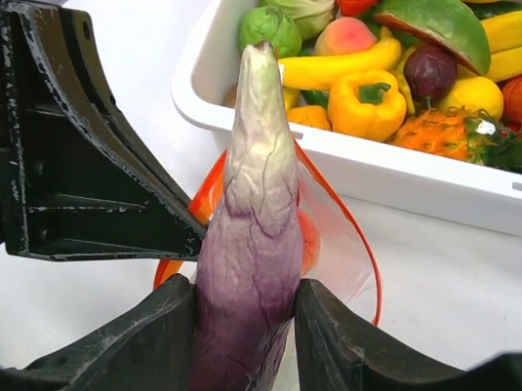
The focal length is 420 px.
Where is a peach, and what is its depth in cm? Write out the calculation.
Position in the image: (347, 38)
Endpoints: (318, 37), (371, 33)
Size in pixels = √((371 − 318)² + (37 − 33)²) = 53 px
Real size ≈ 6.1 cm
Distance from the camera = focal length × real size ÷ size in pixels = 420 × 6.1 ÷ 53 = 48.3 cm
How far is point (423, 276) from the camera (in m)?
0.46
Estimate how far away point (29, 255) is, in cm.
17.9
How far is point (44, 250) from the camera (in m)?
0.18
